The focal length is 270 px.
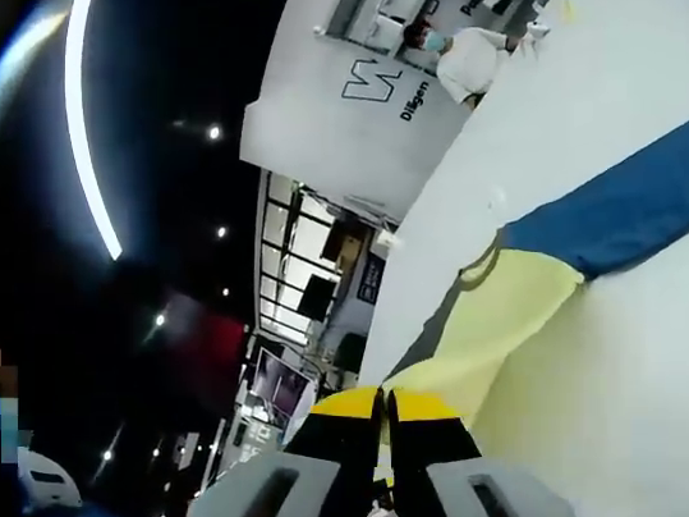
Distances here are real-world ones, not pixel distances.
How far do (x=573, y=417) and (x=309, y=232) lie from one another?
4423 millimetres

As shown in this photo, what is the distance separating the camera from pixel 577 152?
0.252m

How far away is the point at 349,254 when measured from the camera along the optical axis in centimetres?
283.9

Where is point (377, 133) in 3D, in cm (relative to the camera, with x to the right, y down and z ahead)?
(32.0, -130.2, 259.1)

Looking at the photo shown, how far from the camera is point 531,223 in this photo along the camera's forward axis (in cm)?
32.2

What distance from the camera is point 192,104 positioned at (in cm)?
210.4

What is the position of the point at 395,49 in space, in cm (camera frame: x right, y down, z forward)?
(32.4, -155.7, 153.7)

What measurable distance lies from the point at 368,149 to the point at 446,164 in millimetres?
1968

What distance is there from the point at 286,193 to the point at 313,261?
54.29 inches

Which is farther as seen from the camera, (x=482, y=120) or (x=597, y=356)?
(x=482, y=120)

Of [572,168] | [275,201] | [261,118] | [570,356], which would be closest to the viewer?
[570,356]

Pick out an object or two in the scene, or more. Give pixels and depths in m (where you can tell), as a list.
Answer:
- table (669, 367)
- yellow cloth (503, 329): 0.303 m
- blue sleeve (643, 201)
- curved strip light (77, 113)

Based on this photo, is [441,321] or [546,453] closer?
[546,453]

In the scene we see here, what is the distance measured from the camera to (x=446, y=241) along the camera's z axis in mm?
644

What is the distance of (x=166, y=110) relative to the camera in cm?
190.2

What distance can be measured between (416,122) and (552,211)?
2544 millimetres

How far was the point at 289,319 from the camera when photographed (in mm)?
6225

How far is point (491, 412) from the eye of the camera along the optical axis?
0.250 m
